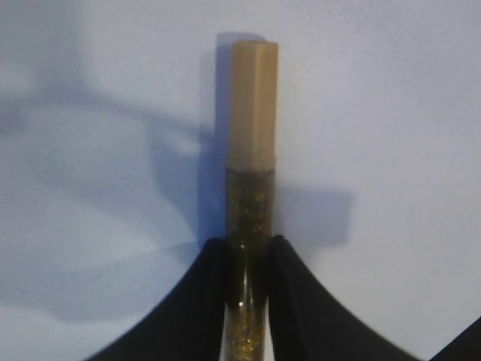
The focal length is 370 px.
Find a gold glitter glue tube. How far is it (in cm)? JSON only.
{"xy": [251, 167], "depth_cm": 10.1}
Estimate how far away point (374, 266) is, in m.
0.134
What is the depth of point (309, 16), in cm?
9.8
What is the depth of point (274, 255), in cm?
10.5
